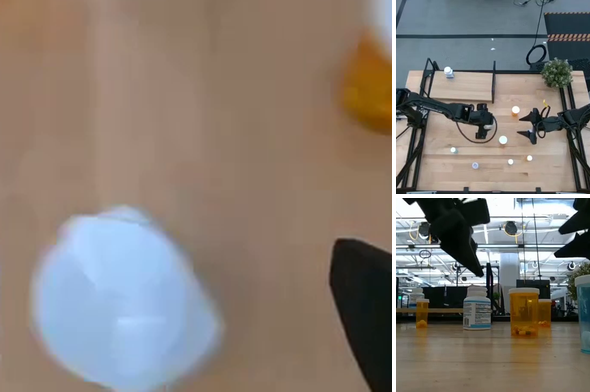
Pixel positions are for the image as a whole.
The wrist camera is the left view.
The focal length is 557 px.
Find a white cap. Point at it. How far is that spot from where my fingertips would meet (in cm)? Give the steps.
Where the fingertips would meet: pixel (167, 272), depth ≈ 11.0 cm
White cap: pixel (123, 302), depth ≈ 12.8 cm
Ahead = object depth - fingertip depth = 12.8 - 11.0 = 1.8 cm
Right of the fingertips ≈ -0.8 cm
Down from the fingertips ≈ 1.0 cm
Total distance = sqrt(ahead^2 + right^2 + down^2) = sqrt(1.8^2 + (-0.8)^2 + 1.0^2) = 2.2 cm
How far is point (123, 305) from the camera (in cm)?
12.8
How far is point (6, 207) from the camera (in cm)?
22.6
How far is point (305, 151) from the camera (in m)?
0.210
